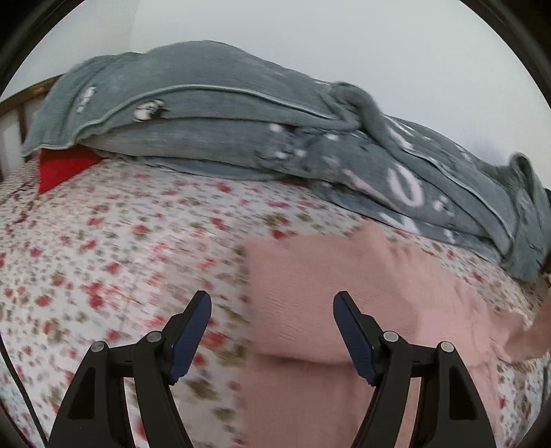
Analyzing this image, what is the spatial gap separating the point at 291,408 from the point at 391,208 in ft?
1.241

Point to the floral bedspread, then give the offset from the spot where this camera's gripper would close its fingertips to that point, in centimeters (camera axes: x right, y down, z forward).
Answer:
(121, 234), offset (-22.1, -4.1, 12.3)

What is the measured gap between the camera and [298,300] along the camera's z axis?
18.9 cm

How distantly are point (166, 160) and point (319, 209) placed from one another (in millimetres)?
341

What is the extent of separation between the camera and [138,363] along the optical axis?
0.055m

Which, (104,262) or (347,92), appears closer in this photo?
(104,262)

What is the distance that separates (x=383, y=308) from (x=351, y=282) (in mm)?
50

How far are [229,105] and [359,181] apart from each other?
264mm

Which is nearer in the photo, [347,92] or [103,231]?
[103,231]

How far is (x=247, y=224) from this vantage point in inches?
12.52

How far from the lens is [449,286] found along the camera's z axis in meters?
0.271

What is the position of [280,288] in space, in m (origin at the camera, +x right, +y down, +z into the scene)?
(0.007, 0.046, 0.196)

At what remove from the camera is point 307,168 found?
36.3 cm

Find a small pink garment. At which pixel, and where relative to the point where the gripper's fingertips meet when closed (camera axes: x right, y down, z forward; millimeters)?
(327, 293), offset (56, 20, 73)

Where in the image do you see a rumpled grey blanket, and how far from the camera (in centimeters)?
(214, 110), 31.0 centimeters

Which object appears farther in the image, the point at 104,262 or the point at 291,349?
the point at 104,262

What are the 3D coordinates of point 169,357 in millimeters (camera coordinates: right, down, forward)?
(-38, 44, 64)

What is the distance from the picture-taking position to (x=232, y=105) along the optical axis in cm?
30.9

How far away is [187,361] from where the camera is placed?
7.3 centimetres

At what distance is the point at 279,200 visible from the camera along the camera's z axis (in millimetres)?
380
